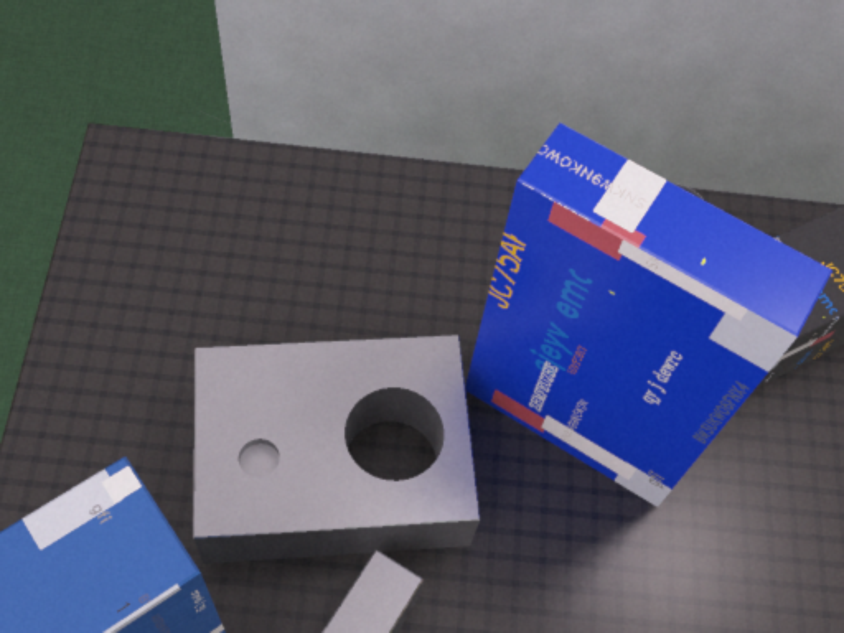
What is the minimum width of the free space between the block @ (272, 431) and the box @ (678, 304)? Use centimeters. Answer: 0.5
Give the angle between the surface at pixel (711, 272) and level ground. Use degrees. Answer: 0
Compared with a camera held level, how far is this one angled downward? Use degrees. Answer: 62
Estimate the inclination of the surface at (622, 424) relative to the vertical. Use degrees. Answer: 0
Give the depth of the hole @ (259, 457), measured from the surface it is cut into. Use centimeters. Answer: 0.6
